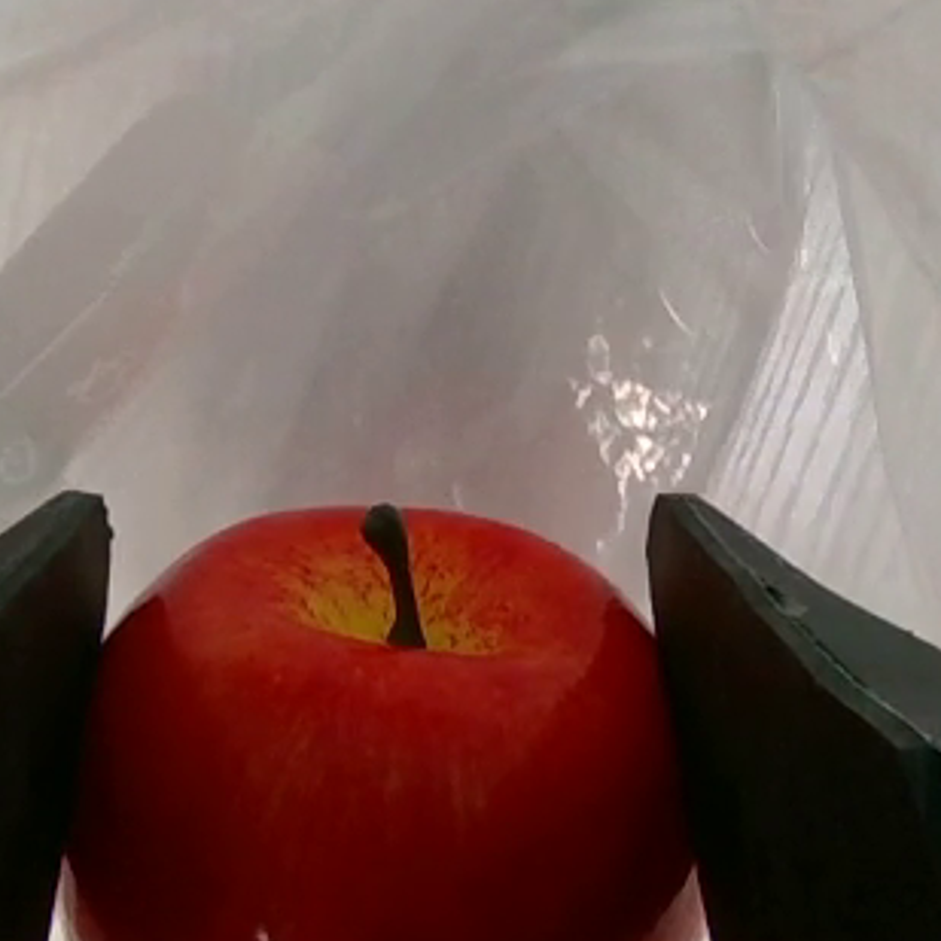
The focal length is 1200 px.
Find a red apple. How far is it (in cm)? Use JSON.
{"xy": [370, 851], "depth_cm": 11.3}
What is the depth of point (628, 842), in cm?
12.0
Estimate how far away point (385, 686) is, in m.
0.123
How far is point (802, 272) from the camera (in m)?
0.197
